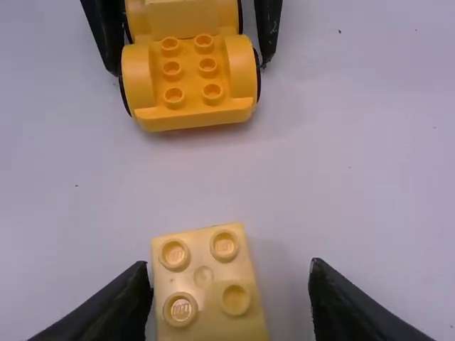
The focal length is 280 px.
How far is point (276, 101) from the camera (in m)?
0.145
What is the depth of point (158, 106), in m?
0.116
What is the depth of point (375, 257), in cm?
10.9
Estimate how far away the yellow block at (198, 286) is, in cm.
8.6
